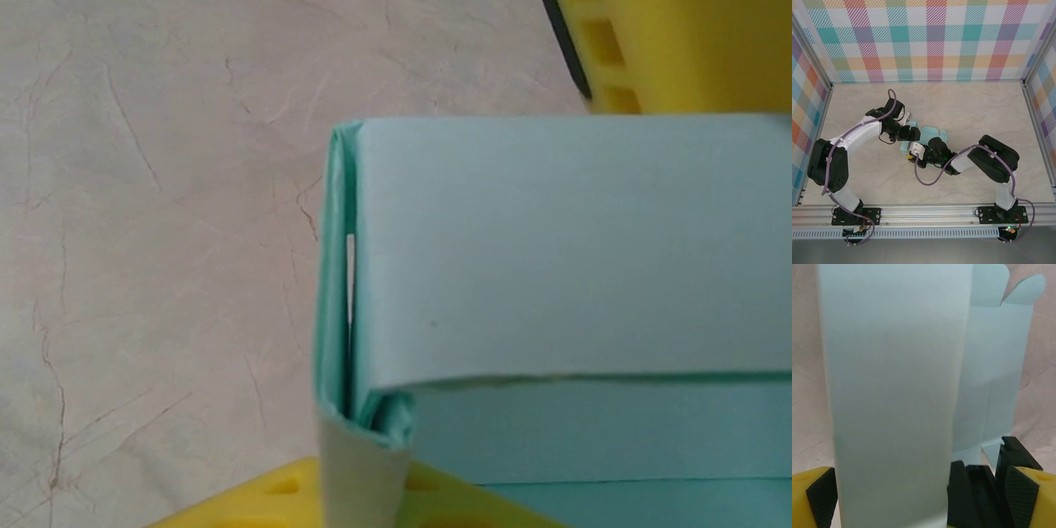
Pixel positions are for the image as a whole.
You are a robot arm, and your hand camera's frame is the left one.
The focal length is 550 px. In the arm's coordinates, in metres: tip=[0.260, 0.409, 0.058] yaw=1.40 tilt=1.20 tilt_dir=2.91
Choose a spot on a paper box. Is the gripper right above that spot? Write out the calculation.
Paper box: at (561, 236)
Spot straight below the gripper: (352, 489)
Error right in the image ≈ 0.011 m
Error up in the image ≈ 0.001 m
Image right, in the arm's axes = (cos(yaw), sin(yaw)) = (cos(1.40), sin(1.40)) = (0.170, 0.985)
Image up, in the arm's axes = (-sin(yaw), cos(yaw)) = (-0.985, 0.170)
Move = error right · image right + error up · image up = 0.011 · (0.170, 0.985) + 0.001 · (-0.985, 0.170) = (0.001, 0.011) m
Goal = tip + move = (0.260, 0.409) + (0.001, 0.011) = (0.261, 0.420) m
Distance to move = √(0.001² + 0.011²) = 0.011 m
Lined up (within 0.02 m)? 0.011 < 0.02, so yes
